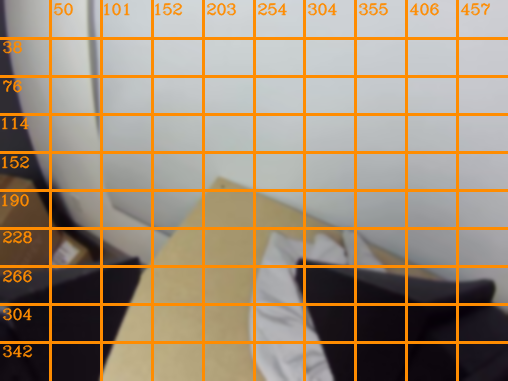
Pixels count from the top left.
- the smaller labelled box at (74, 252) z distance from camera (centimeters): 105
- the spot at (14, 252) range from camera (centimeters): 69
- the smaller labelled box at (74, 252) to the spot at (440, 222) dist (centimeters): 141
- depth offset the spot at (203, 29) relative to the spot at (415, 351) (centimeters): 39
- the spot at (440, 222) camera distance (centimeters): 51
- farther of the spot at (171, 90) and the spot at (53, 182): spot at (53, 182)
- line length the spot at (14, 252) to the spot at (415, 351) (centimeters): 116
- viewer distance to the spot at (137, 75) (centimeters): 54
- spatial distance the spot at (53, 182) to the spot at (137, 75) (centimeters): 94
